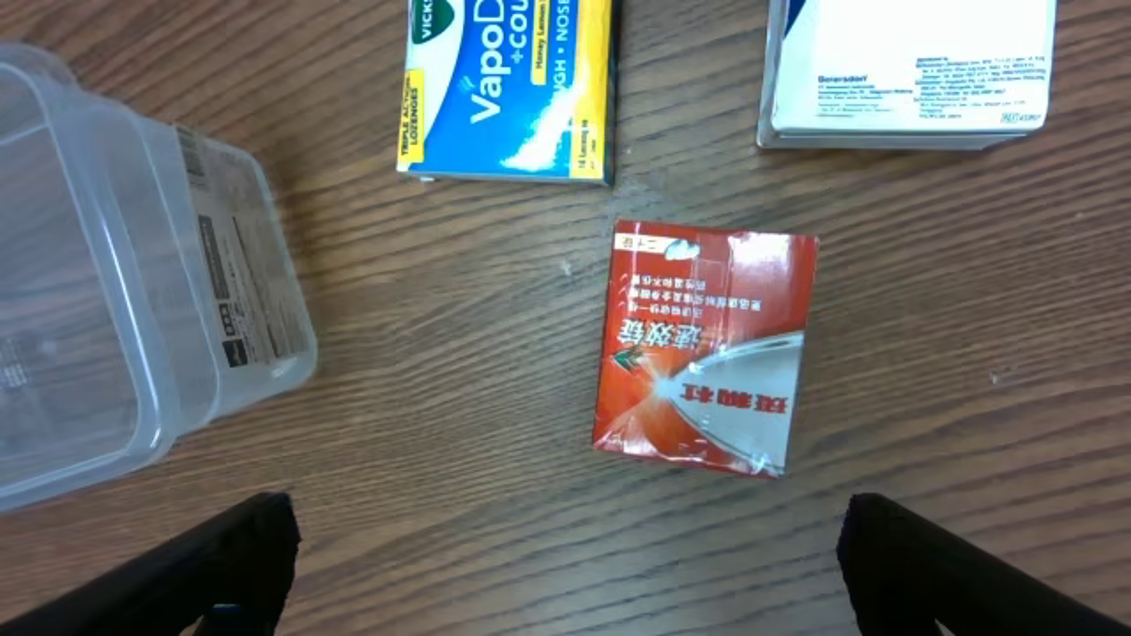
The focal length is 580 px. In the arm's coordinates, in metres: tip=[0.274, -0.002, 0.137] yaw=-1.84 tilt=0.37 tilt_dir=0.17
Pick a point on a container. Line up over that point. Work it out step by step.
Container: at (159, 334)
Spot straight below the gripper: (614, 380)
Error right in the image ≈ -0.132 m
Error up in the image ≈ 0.022 m
Image right, in the arm's axes = (cos(yaw), sin(yaw)) = (cos(-1.84), sin(-1.84)) = (-0.266, -0.964)
Image up, in the arm's axes = (-sin(yaw), cos(yaw)) = (0.964, -0.266)
Move = error right × image right + error up × image up = -0.132 × (-0.266, -0.964) + 0.022 × (0.964, -0.266) = (0.056, 0.121) m
New position = tip + move = (0.274, -0.002) + (0.056, 0.121) = (0.330, 0.119) m
Distance to move = √(0.056² + 0.121²) = 0.133 m
Lined up before moving (within 0.02 m)? 0.133 ≥ 0.02, so no
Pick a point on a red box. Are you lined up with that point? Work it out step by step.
Red box: at (709, 283)
Spot straight below the gripper: (614, 380)
Error right in the image ≈ 0.033 m
Error up in the image ≈ 0.036 m
Image right, in the arm's axes = (cos(yaw), sin(yaw)) = (cos(-1.84), sin(-1.84)) = (-0.266, -0.964)
Image up, in the arm's axes = (-sin(yaw), cos(yaw)) = (0.964, -0.266)
Move = error right × image right + error up × image up = 0.033 × (-0.266, -0.964) + 0.036 × (0.964, -0.266) = (0.026, -0.041) m
New position = tip + move = (0.274, -0.002) + (0.026, -0.041) = (0.300, -0.043) m
Distance to move = √(0.026² + (-0.041)²) = 0.049 m
Lined up (within 0.02 m)? 0.049 ≥ 0.02, so no
